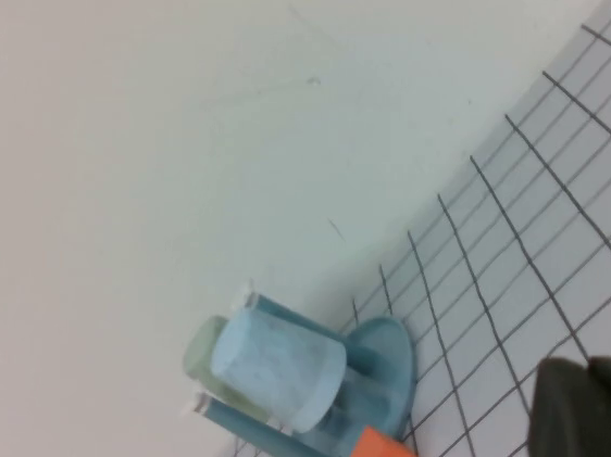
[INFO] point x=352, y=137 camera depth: 22.3 inches
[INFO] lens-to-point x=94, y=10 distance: 20.5 inches
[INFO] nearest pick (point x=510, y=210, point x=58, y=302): point x=510, y=210
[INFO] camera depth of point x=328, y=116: 22.0 inches
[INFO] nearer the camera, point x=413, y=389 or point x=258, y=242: point x=413, y=389
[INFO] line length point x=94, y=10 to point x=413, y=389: 14.9 inches
